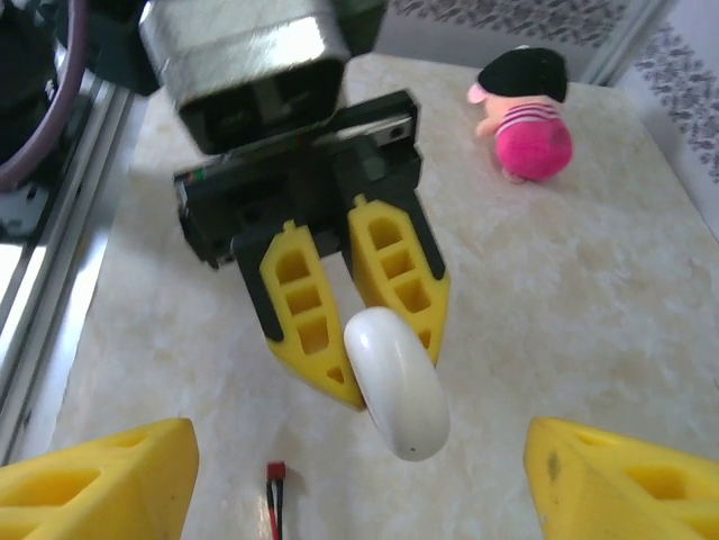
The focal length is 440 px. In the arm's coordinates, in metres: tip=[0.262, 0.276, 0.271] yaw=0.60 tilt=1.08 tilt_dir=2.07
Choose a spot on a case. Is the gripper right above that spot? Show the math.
Case: at (399, 384)
Where the gripper would land: (299, 534)
Offset right in the picture ≈ 0.014 m
Offset up in the picture ≈ 0.021 m
Picture right, in the arm's axes = (cos(yaw), sin(yaw)) = (cos(0.60), sin(0.60)) = (0.825, 0.565)
Picture up, in the arm's axes = (-sin(yaw), cos(yaw)) = (-0.565, 0.825)
Move = offset right × picture right + offset up × picture up = 0.014 × (0.825, 0.565) + 0.021 × (-0.565, 0.825) = (0.000, 0.025) m
Target = tip + move = (0.262, 0.276) + (0.000, 0.025) = (0.262, 0.301) m
Length of the move = √(0.000² + 0.025²) = 0.025 m
Lined up (within 0.02 m)? 0.025 ≥ 0.02, so no
